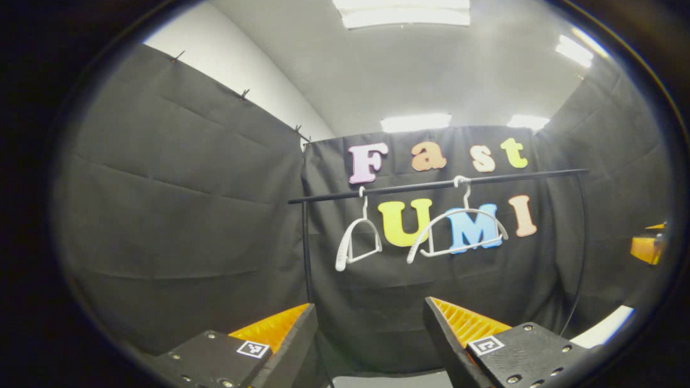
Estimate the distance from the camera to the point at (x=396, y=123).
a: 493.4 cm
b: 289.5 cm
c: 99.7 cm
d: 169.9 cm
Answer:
b
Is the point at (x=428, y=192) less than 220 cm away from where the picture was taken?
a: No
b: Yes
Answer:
b
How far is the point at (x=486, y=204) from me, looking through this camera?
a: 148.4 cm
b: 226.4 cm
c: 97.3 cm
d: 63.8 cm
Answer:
c
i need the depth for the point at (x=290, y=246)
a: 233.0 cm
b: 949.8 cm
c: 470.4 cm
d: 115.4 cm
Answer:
d
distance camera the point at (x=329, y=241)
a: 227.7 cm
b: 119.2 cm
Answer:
b
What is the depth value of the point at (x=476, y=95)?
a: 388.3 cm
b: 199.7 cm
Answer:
b
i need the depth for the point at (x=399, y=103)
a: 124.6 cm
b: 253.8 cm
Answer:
b
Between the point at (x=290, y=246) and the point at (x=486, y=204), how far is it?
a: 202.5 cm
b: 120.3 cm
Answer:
b
